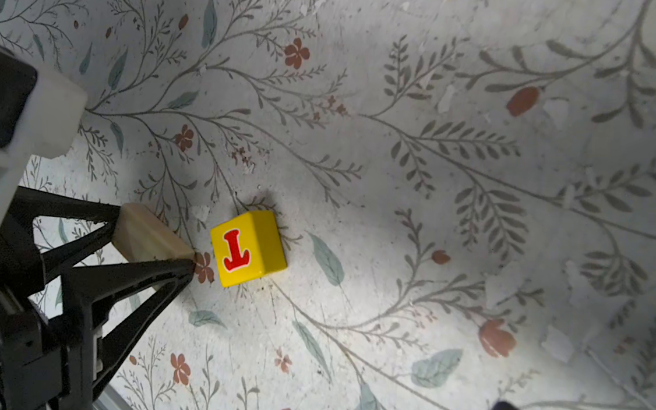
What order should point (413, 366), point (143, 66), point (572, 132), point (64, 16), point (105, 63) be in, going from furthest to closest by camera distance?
point (64, 16) → point (105, 63) → point (143, 66) → point (413, 366) → point (572, 132)

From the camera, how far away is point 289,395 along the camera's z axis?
7.68 inches

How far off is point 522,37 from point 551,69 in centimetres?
1.5

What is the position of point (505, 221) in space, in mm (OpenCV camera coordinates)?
(63, 5, 147)

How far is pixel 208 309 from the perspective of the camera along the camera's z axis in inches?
8.78

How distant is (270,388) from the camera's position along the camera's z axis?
20.1 cm

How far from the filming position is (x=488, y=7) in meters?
0.149

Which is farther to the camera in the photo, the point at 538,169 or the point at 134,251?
the point at 134,251

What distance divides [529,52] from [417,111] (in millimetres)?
42

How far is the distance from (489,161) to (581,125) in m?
0.029

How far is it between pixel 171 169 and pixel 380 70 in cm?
14.3

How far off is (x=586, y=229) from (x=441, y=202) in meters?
0.046

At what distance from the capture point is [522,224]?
0.475ft

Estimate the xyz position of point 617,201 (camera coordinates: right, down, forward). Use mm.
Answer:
(90, -1, 132)

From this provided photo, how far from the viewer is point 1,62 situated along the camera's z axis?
0.119 m

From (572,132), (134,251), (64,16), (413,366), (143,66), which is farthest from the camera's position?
(64,16)

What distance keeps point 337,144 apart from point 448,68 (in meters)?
0.055

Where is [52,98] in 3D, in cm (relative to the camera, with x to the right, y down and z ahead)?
(-10.3, -3.7, 13.6)

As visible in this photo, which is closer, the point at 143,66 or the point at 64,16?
the point at 143,66

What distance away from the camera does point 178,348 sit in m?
0.235

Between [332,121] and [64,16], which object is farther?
[64,16]

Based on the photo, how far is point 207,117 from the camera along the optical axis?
22.2 centimetres

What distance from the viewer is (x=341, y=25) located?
179 mm
